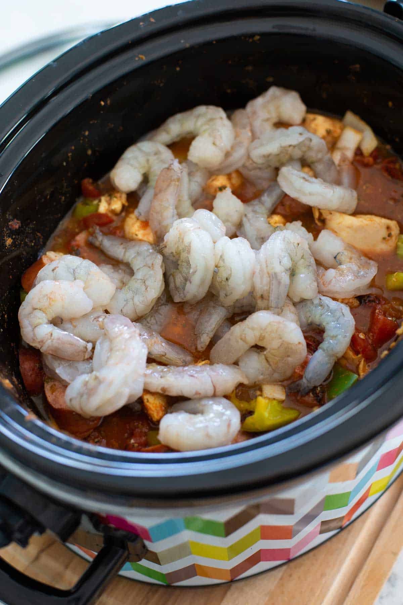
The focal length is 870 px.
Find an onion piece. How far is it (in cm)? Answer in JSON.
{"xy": [363, 128], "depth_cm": 56.7}
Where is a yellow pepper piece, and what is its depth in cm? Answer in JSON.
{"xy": [269, 415], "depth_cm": 43.5}
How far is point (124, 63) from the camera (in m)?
0.512
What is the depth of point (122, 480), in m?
0.363
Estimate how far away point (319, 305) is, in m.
0.462
